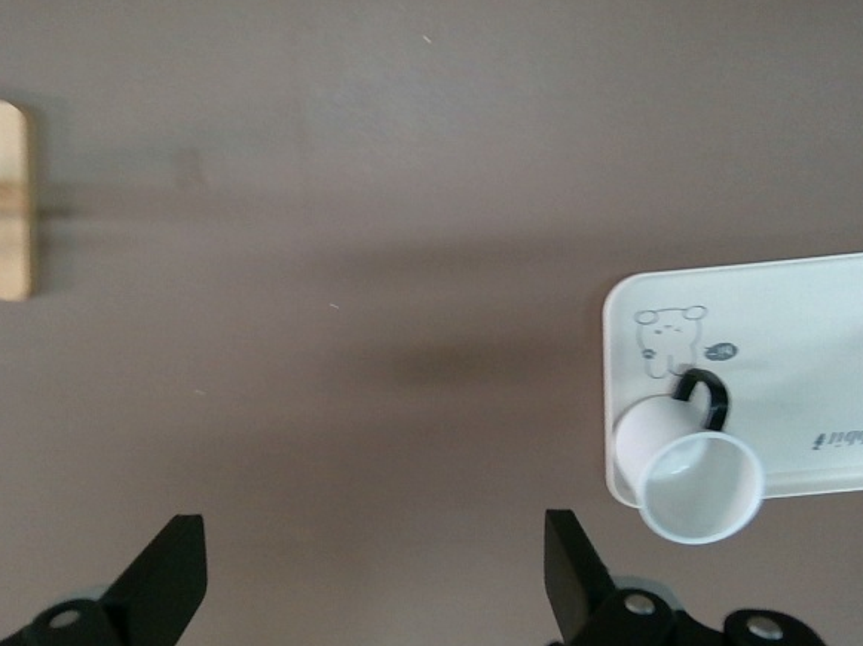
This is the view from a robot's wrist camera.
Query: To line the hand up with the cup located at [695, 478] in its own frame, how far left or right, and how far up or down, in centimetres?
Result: Right by 25.3 centimetres and down by 11.5 centimetres
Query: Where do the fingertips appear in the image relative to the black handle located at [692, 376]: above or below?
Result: Below
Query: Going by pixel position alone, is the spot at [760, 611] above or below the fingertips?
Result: Below
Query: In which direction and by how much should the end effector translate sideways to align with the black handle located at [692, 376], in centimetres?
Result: Right by 24.7 centimetres
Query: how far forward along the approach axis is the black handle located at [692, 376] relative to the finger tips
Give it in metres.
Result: 0.323 metres
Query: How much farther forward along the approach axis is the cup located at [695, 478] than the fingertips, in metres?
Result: 0.323 metres
